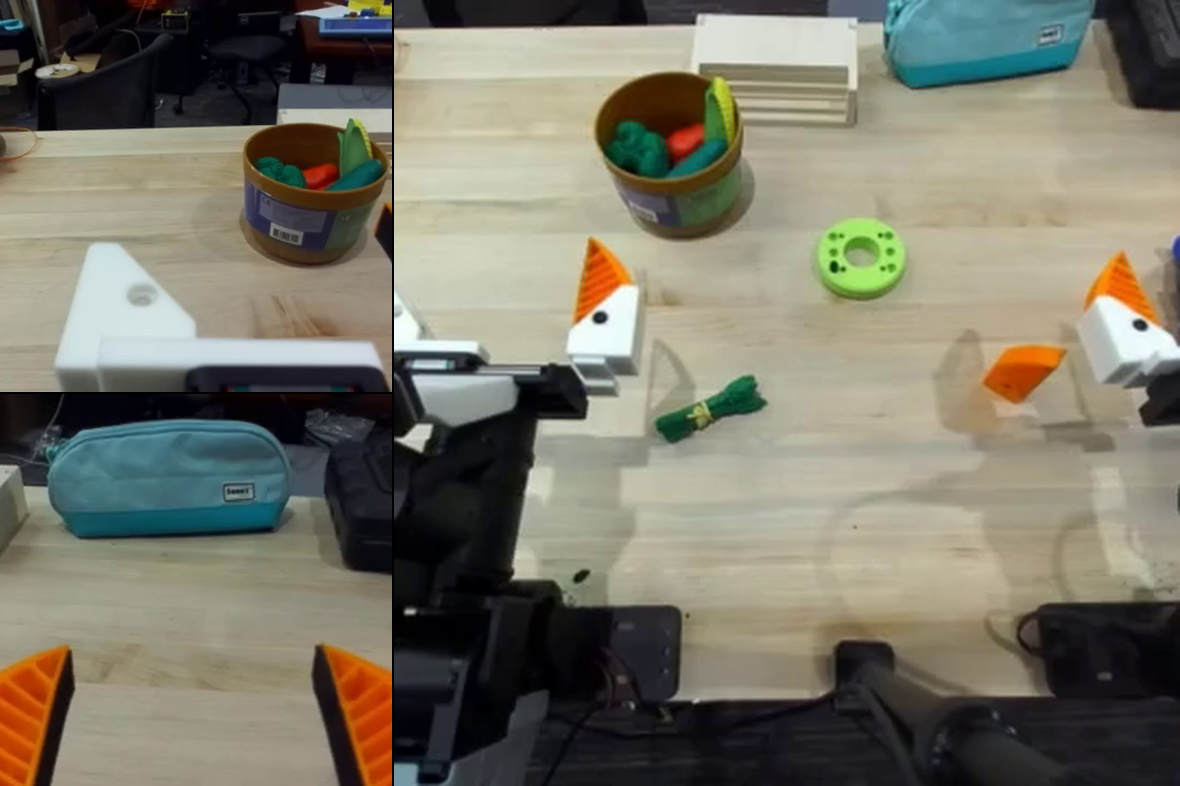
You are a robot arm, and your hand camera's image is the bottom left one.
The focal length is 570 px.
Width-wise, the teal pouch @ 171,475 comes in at 0.11 meters.
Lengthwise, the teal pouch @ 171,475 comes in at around 0.24 meters.
